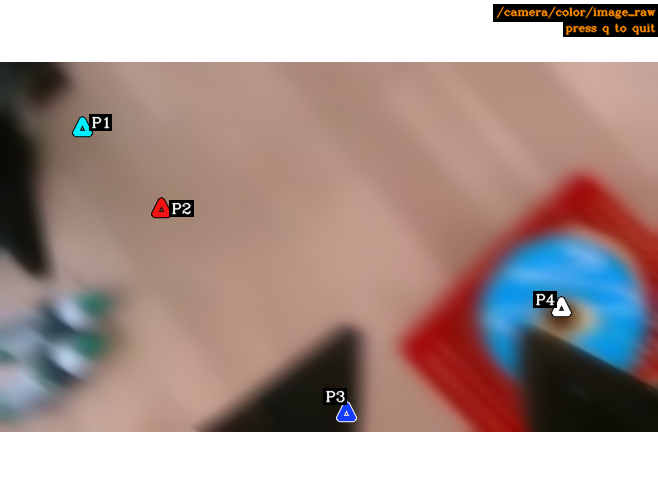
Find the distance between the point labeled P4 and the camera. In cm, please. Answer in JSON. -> {"value_cm": 25.6}
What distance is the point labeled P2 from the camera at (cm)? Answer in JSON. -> {"value_cm": 43.8}
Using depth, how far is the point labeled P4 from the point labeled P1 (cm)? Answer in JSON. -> {"value_cm": 39.6}
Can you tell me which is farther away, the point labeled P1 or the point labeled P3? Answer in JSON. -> {"value": "point labeled P1"}
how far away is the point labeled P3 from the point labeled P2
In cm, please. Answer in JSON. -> {"value_cm": 38.1}
